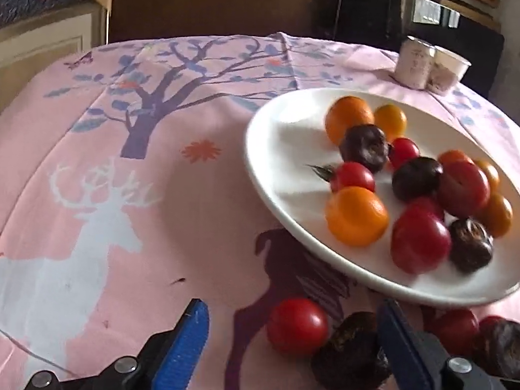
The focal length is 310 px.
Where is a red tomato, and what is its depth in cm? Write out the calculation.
Location: (297, 323)
Edge pixels: (267, 327), (328, 327)
Apparent span = 328 − 267 = 61 px
True span ≈ 2.9 cm
Distance = focal length × true span ÷ apparent span = 310 × 2.9 ÷ 61 = 14.7 cm
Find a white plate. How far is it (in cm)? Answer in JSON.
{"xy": [286, 138], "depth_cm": 25.2}
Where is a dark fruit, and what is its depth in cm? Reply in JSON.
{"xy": [350, 366], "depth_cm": 11.8}
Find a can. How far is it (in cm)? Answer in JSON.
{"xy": [414, 66], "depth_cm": 45.7}
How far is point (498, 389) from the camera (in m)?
0.064
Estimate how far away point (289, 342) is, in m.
0.134
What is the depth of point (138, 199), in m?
0.202
